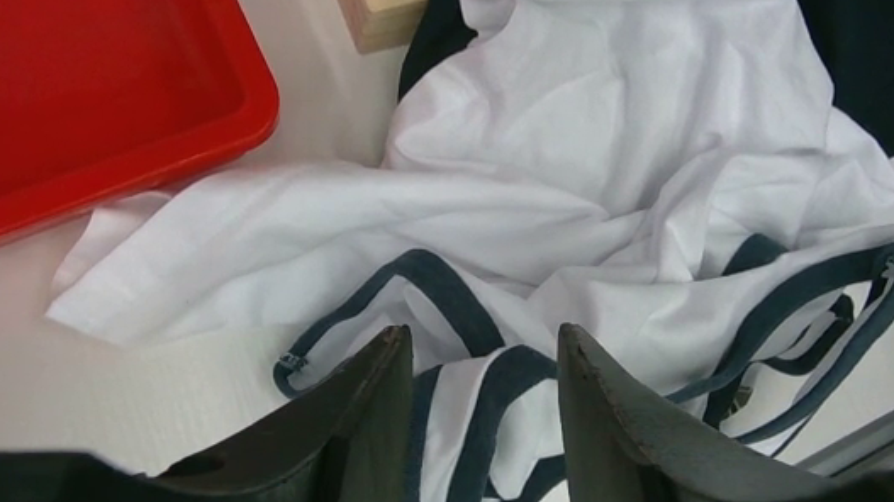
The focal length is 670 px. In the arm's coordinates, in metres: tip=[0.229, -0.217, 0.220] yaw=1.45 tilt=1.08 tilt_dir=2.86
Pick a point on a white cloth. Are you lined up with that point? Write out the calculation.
White cloth: at (636, 119)
Going straight down, the gripper lands at: (378, 366)
Gap right in the image ≈ 0.116 m
Gap up in the image ≈ 0.118 m
Image right, in the arm's axes = (cos(yaw), sin(yaw)) = (cos(1.45), sin(1.45)) = (0.121, 0.993)
Image up, in the arm's axes = (-sin(yaw), cos(yaw)) = (-0.993, 0.121)
Move = gap right × image right + gap up × image up = 0.116 × (0.121, 0.993) + 0.118 × (-0.993, 0.121) = (-0.103, 0.129) m
Target = tip + move = (0.229, -0.217) + (-0.103, 0.129) = (0.126, -0.088) m
Length of the move = √((-0.103)² + 0.129²) = 0.165 m
Lined up (within 0.02 m)? 0.165 ≥ 0.02, so no
